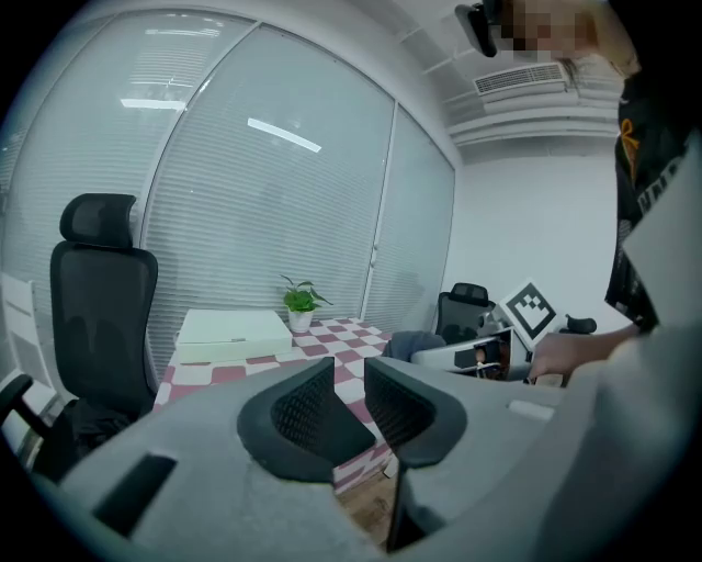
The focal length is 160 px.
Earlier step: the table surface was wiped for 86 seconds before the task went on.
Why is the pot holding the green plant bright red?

The pot isn't red; it is white.

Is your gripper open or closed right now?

It's slightly open.

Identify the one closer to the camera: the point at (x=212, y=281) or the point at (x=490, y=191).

the point at (x=212, y=281)

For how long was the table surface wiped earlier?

86 seconds

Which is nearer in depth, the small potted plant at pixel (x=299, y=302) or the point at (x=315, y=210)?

the small potted plant at pixel (x=299, y=302)

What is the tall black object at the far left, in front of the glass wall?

It is a black office chair with a headrest.

